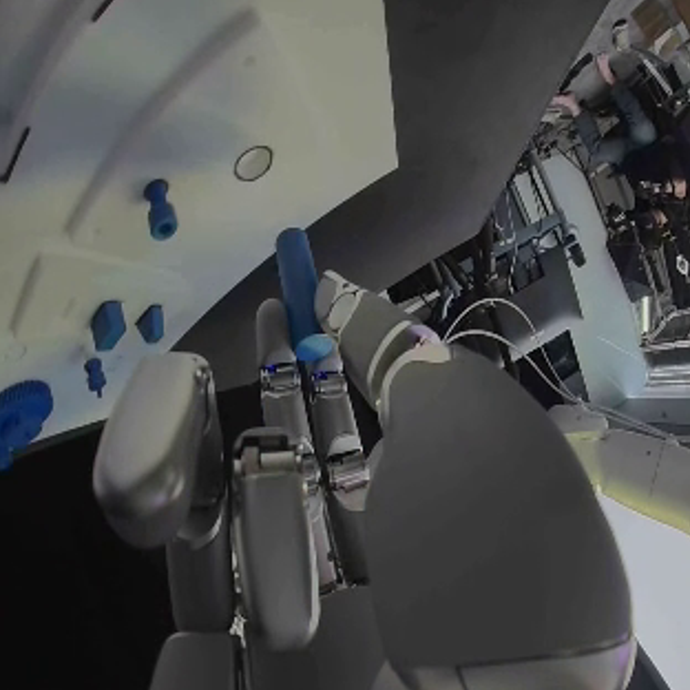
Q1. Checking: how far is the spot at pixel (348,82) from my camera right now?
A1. Approximately 14.0cm.

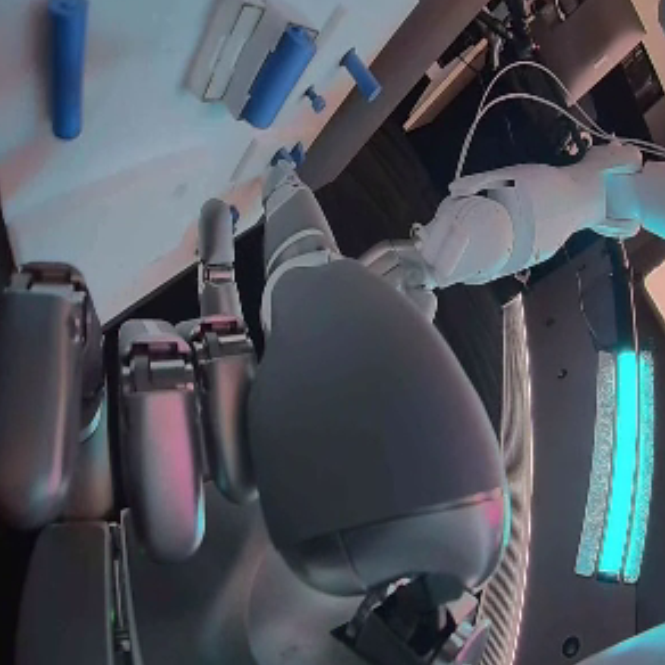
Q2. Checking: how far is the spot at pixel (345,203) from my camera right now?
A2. Approximately 135.6cm.

